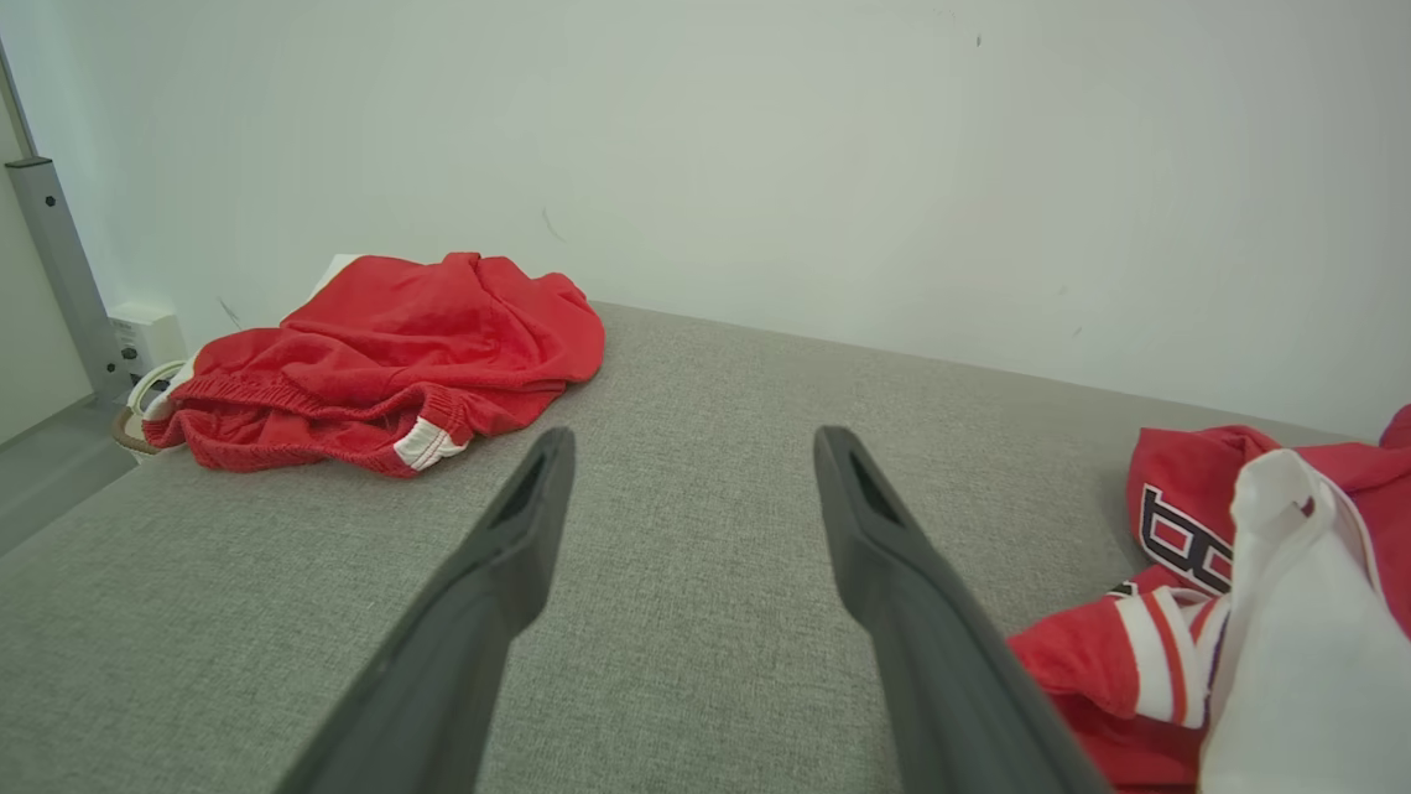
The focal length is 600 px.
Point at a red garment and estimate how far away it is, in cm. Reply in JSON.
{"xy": [297, 401], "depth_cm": 31.2}
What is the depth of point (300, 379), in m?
0.313
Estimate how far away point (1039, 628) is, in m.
0.211
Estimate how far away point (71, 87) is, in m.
0.678
